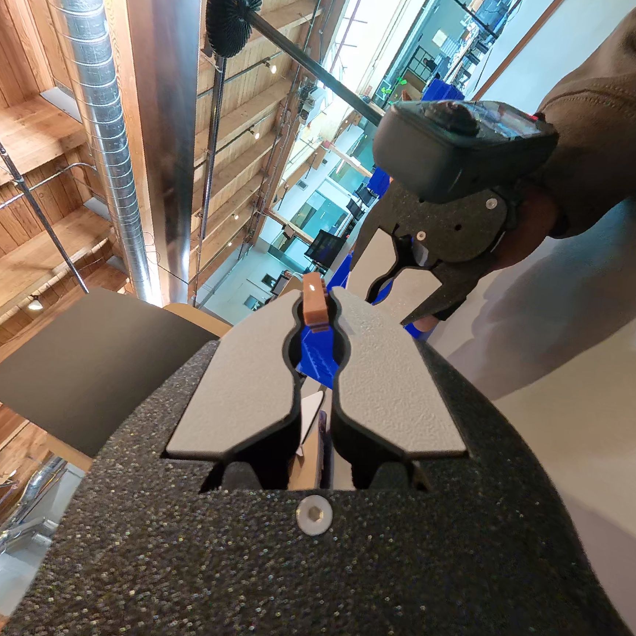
Estimate depth: the brown sleeve at 613,87. Use metres. Just the number.
Answer:
0.17
Find the distance between the small brown brick at 313,302 and the camera. Use metres. Just the number.
Answer:
0.12
For the point at 140,264 and the point at 430,465, whose distance to the camera is larger?
Answer:
point at 140,264
How far does the camera sit from the point at 39,75, in metres? Just the number.
Answer:
2.23
The point at 39,186: less than 1.5 meters from camera? (yes/no)
Answer:
no
